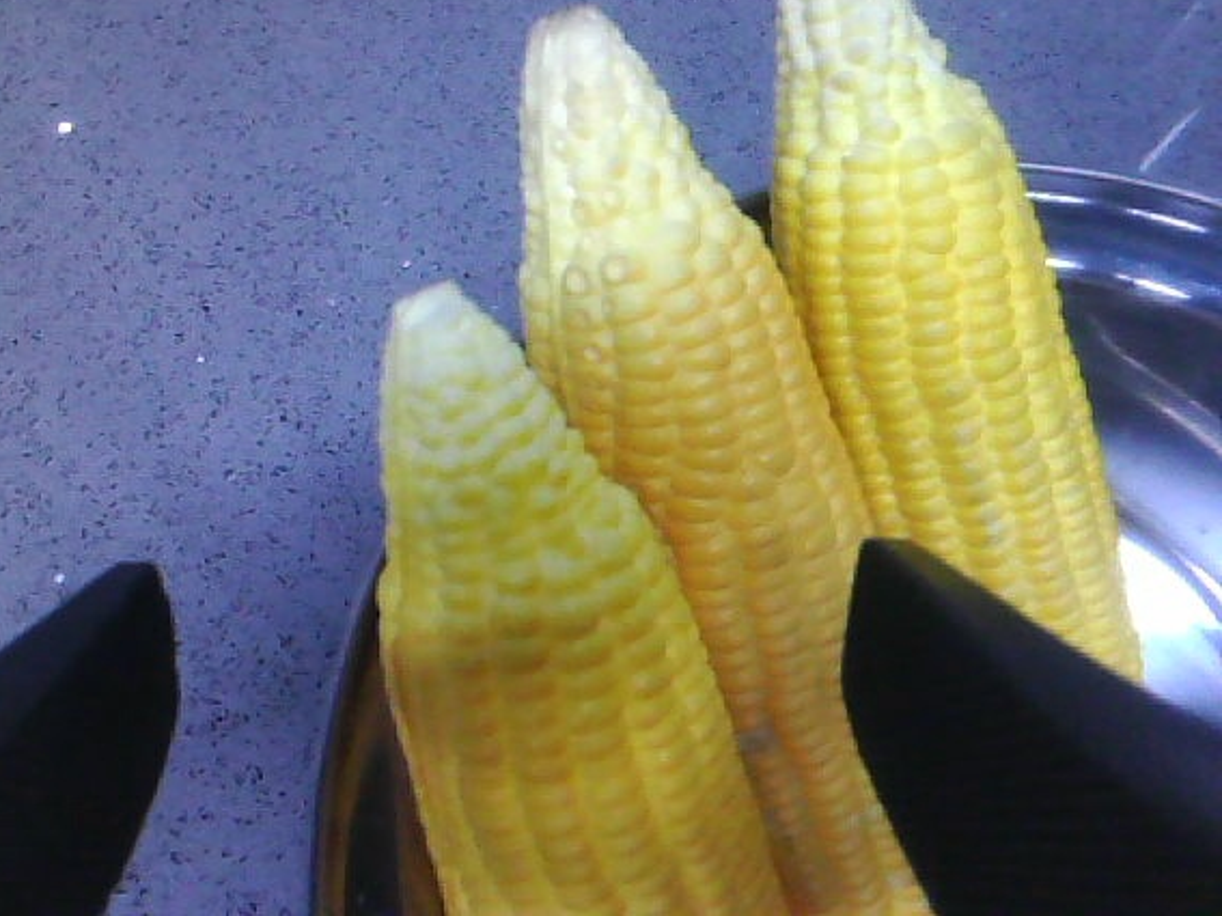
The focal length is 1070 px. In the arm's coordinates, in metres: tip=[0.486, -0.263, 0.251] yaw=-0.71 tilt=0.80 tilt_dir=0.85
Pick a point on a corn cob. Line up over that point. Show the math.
Corn cob: at (563, 720)
Going straight down, the gripper lands at: (505, 637)
Error right in the image ≈ 0.007 m
Error up in the image ≈ -0.008 m
Image right, in the arm's axes = (cos(yaw), sin(yaw)) = (cos(-0.71), sin(-0.71)) = (0.758, -0.652)
Image up, in the arm's axes = (-sin(yaw), cos(yaw)) = (0.652, 0.758)
Move = error right × image right + error up × image up = 0.007 × (0.758, -0.652) + (-0.008) × (0.652, 0.758) = (0.000, -0.011) m
Goal = tip + move = (0.486, -0.263) + (0.000, -0.011) = (0.486, -0.274) m
Distance to move = √(0.000² + (-0.011)²) = 0.011 m
Lined up to begin with (within 0.02 m)? 0.011 < 0.02, so yes
